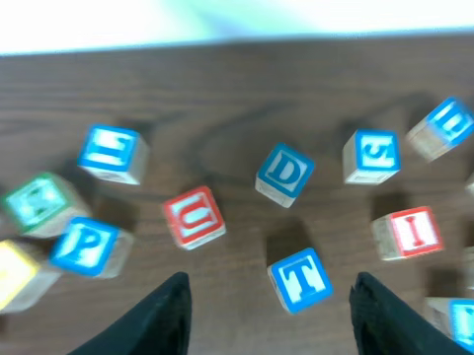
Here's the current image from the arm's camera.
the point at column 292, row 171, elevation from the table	1.1 inches
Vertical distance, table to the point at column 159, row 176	0.0 inches
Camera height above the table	9.0 inches
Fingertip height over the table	5.0 inches
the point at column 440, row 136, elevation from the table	1.2 inches
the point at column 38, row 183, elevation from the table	1.1 inches
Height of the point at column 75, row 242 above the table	1.1 inches
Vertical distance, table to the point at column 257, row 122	0.0 inches
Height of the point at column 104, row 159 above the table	1.0 inches
